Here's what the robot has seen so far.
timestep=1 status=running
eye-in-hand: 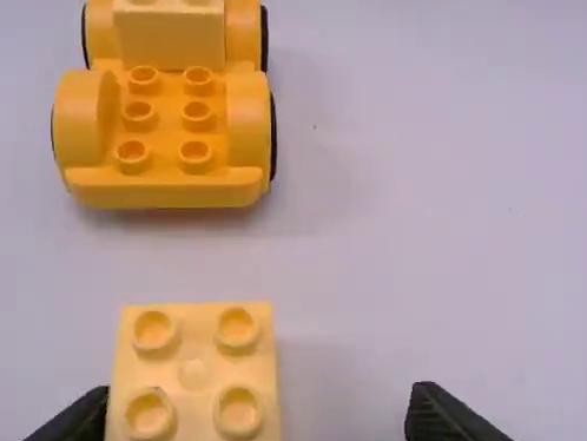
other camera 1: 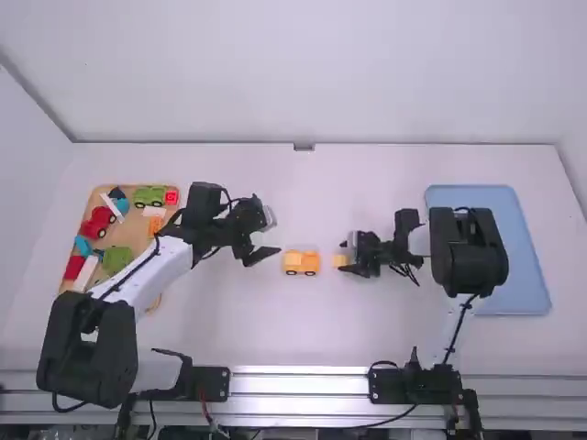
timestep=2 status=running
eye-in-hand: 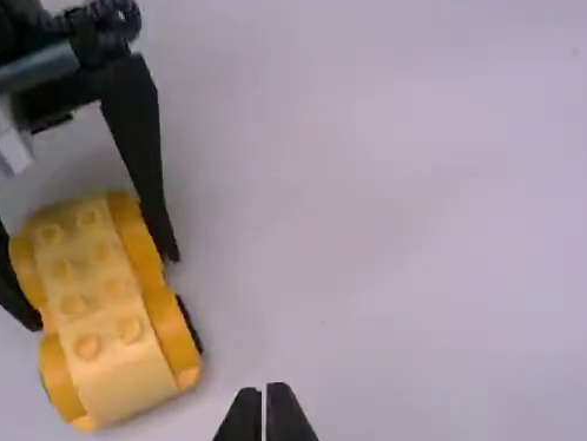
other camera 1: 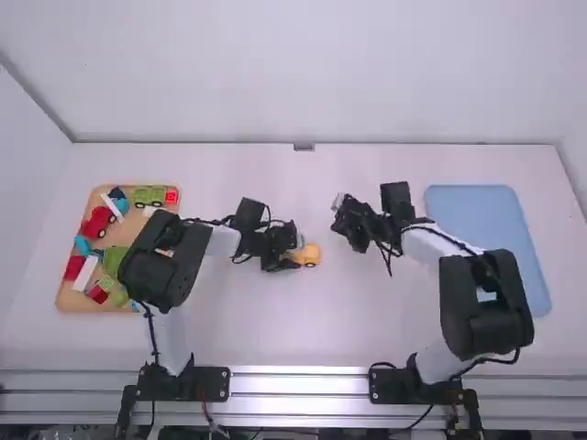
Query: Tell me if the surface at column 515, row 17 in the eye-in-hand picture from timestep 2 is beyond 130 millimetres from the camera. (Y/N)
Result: Y.
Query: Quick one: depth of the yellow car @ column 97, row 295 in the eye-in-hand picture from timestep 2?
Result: It's about 167 millimetres away.
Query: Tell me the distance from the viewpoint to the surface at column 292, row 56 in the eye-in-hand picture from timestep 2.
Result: That's 286 millimetres.
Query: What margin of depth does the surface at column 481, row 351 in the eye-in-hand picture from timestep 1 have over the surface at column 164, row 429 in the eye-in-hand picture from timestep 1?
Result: It's 43 millimetres farther away.
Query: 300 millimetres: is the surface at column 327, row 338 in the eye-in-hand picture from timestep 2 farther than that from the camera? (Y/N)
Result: N.
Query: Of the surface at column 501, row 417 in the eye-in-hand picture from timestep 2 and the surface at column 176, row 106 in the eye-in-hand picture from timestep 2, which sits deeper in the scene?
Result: The surface at column 176, row 106 in the eye-in-hand picture from timestep 2 lies farther out.
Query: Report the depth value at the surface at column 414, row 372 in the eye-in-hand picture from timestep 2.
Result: Approximately 198 millimetres.
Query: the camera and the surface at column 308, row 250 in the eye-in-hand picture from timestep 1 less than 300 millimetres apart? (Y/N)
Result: Y.
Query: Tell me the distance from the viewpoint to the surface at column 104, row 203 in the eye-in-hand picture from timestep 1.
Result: Its depth is about 119 millimetres.
